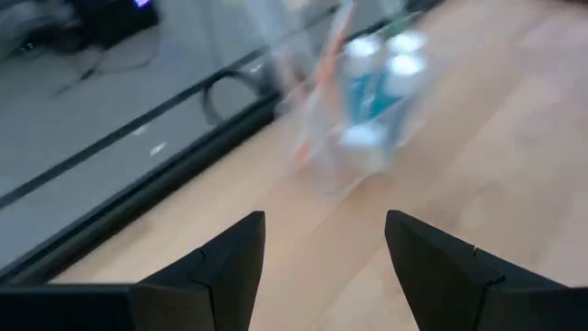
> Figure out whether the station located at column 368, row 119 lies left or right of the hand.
Right!
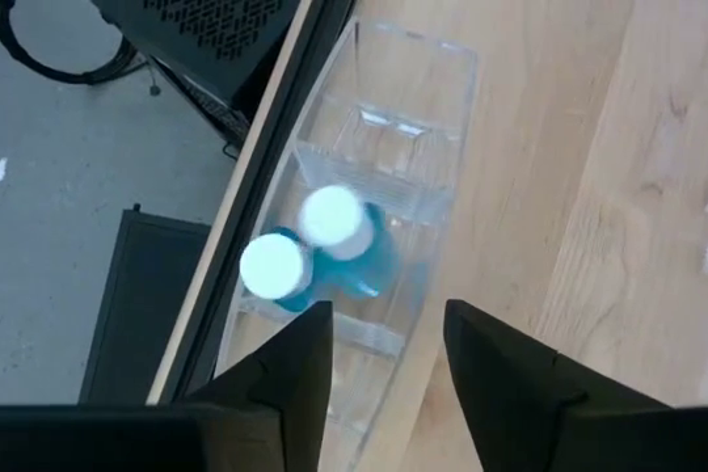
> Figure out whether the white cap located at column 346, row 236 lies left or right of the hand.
Left!
